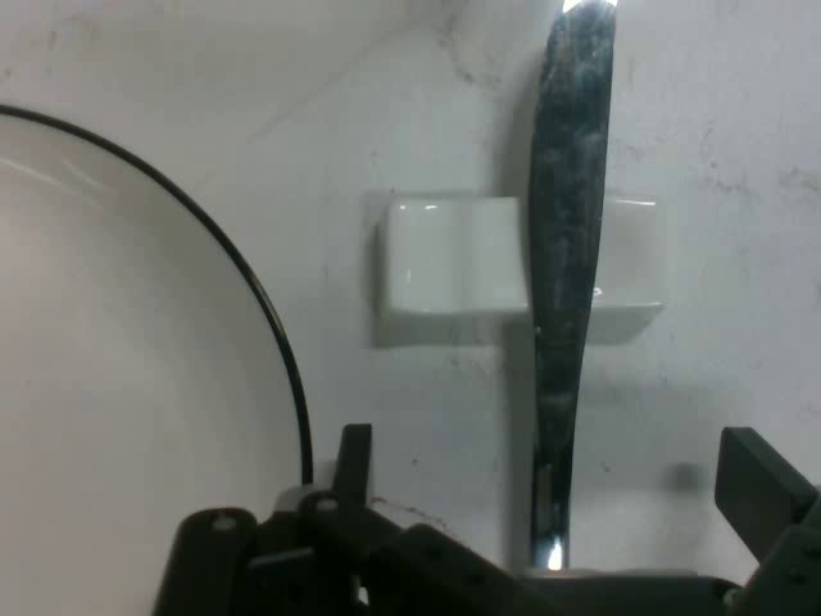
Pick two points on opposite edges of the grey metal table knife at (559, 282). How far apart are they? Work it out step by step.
True span: about 1.5 cm
Edges: (531, 281), (593, 285)
Span in the image = sqrt((593 - 531)^2 + (285 - 281)^2) = 62 px
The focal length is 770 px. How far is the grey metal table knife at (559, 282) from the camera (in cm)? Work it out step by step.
Distance = focal length * true span / span in the image = 770 * 1.5 / 62 = 18.6 cm
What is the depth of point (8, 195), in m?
0.201
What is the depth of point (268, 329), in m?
0.193
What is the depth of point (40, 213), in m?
0.201
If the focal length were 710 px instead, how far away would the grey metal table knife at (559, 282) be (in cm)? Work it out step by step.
Distance = focal length * true span / span in the image = 710 * 1.5 / 62 = 17.2 cm
